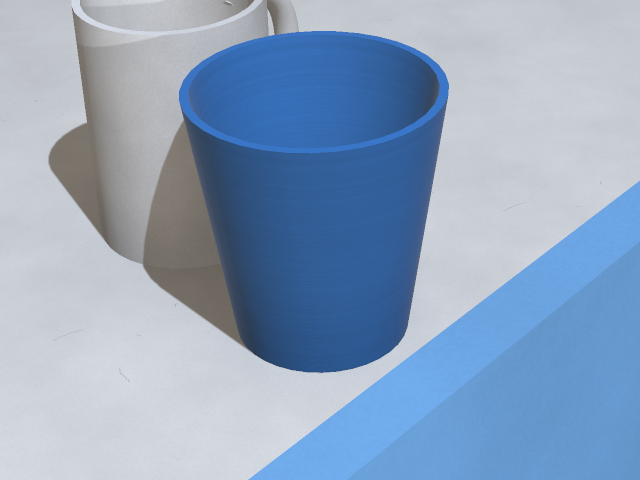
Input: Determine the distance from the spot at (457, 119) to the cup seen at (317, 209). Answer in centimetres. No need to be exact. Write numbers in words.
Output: Twenty-one centimetres.
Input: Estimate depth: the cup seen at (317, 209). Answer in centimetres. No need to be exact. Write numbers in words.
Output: Forty-four centimetres.
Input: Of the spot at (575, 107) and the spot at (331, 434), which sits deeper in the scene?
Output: The spot at (575, 107).
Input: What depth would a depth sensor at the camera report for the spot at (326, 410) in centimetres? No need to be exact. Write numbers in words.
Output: Forty-seven centimetres.
